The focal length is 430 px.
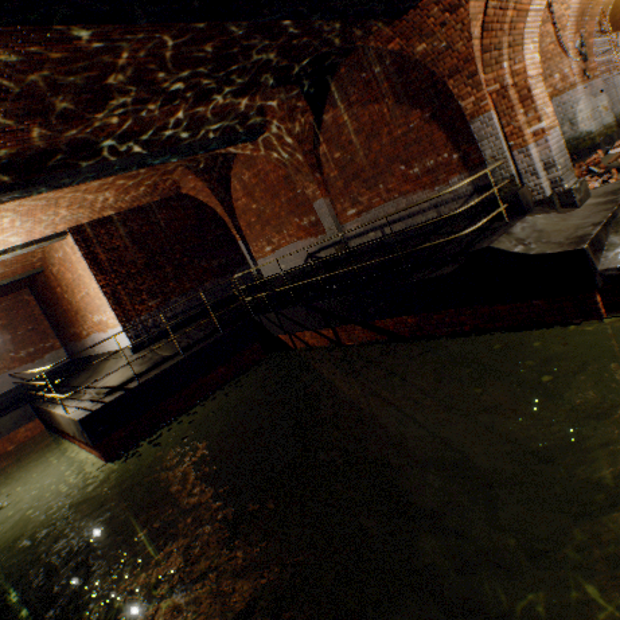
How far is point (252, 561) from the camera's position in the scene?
10658mm

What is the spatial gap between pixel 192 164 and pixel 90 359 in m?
9.26

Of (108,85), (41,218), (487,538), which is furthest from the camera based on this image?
(41,218)

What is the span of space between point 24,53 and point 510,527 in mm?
10104

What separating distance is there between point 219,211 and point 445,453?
1049cm

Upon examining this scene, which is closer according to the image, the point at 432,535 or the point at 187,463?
the point at 432,535

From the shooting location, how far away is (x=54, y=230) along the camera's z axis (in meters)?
12.0

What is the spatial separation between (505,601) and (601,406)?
3543 millimetres

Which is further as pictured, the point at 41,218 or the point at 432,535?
the point at 41,218

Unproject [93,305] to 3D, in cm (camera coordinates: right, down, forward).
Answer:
(-679, -18, 1393)

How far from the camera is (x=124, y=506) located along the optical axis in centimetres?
1152

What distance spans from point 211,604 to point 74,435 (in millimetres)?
5379

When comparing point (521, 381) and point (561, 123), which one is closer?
point (521, 381)

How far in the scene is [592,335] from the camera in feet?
20.3

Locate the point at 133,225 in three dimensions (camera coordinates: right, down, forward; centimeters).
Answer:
(-536, -264, 1333)

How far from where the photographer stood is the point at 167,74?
262 inches

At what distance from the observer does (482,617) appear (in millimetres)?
7188

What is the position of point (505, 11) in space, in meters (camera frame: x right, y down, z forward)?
(3.28, -5.04, 6.82)

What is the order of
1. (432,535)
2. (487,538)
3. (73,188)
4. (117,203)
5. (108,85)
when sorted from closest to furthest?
1. (108,85)
2. (487,538)
3. (432,535)
4. (73,188)
5. (117,203)

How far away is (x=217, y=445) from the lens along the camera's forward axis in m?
11.7

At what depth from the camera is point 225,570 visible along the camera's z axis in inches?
418

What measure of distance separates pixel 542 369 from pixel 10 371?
68.8 ft

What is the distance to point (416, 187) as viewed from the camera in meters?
9.65
